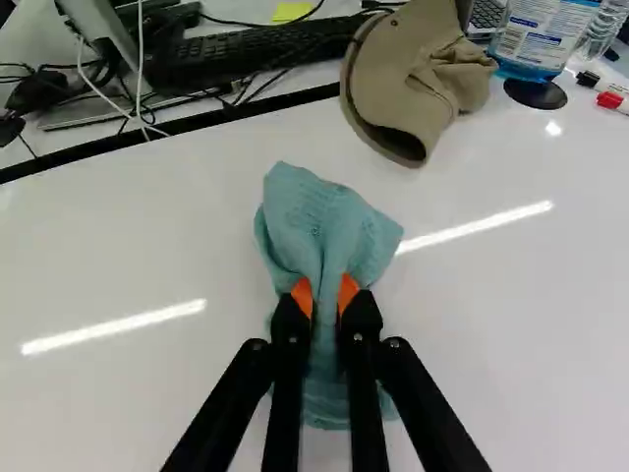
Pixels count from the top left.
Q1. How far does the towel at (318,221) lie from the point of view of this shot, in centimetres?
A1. 16.1 centimeters

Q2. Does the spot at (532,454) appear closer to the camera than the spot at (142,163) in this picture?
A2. yes

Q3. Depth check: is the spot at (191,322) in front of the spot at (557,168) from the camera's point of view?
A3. yes

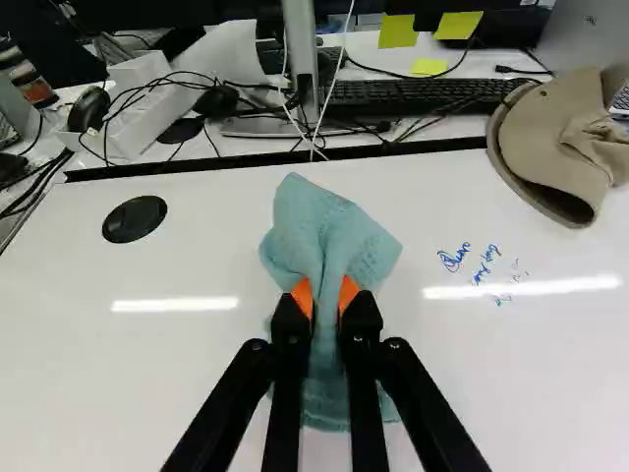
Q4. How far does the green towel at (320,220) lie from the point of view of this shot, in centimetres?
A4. 16.5 centimeters

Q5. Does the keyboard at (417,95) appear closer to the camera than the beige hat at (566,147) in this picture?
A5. no

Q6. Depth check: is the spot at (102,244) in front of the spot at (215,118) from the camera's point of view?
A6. yes

